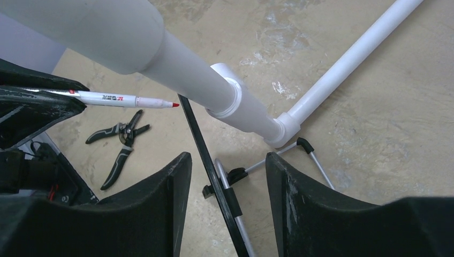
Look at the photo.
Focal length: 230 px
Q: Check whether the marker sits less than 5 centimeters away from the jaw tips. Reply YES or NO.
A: NO
